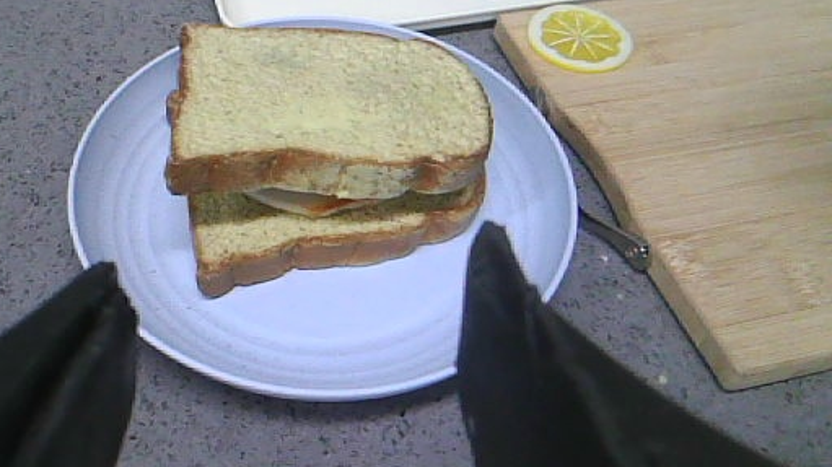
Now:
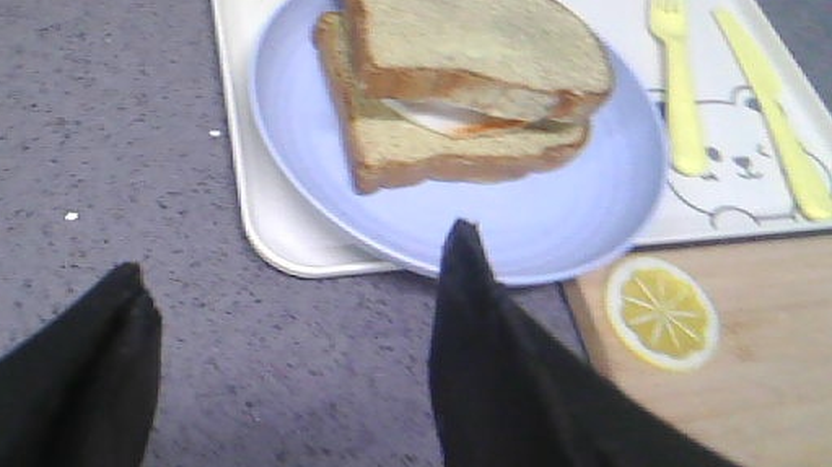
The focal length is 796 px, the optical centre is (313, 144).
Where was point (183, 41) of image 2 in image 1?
out of view
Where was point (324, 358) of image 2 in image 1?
hidden
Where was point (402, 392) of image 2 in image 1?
hidden
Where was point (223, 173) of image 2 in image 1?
[203, 1]
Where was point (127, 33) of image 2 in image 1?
out of view
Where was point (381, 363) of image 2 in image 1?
hidden
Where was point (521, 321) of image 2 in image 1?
on the gripper
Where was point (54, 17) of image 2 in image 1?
out of view
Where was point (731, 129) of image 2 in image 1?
out of view
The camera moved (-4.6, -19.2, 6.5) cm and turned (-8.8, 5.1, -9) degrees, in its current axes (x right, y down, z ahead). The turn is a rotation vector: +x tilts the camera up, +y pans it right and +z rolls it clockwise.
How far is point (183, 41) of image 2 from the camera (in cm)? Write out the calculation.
Same point in image 1: out of view, so can't triangulate
Depth by eye ≈ 45.3 cm
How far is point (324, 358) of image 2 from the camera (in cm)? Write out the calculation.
Same point in image 1: hidden, so can't triangulate
Depth by eye ≈ 36.0 cm
